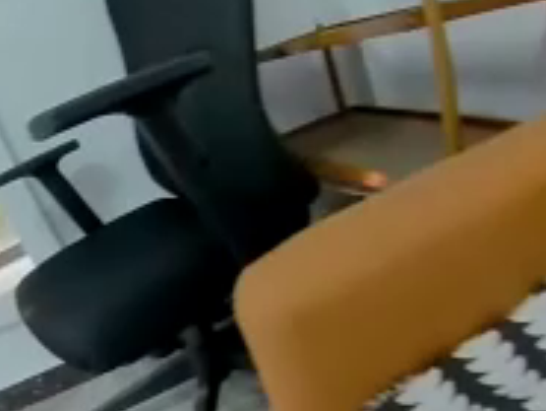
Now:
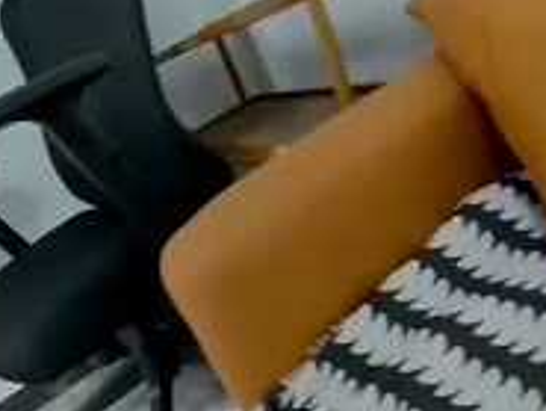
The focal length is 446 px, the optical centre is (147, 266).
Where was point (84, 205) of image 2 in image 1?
[162, 192]
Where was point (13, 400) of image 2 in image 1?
[64, 371]
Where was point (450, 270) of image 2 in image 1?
[528, 348]
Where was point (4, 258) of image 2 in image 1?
[76, 234]
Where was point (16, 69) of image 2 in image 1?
[115, 45]
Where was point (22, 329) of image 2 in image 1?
[85, 315]
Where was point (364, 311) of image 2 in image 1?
[433, 375]
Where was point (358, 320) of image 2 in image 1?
[425, 383]
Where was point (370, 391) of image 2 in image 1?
out of view
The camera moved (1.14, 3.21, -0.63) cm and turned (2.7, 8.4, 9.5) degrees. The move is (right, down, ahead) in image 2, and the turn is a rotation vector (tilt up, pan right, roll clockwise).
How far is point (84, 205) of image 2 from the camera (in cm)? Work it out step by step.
In image 1: (162, 192)
Lens distortion: small
Corrected for the turn = (162, 192) rotated by (-2.7, -8.4, -9.5) degrees = (86, 217)
Disparity in y = 217 - 205 = 12 px
Pixels from centre = 217 - 266 = -49 px
Depth = (focal length * move down - pixels from centre * move ahead) / disparity = (446 * 3.21 - (-49) * (-0.63)) / 12 = (1431.66 - 30.87) / 12 = 1400.79 / 12 = 116.7 cm
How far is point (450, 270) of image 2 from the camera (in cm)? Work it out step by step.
In image 1: (528, 348)
Lens distortion: too large to triangulate
Depth by eye ~ 36.8 cm
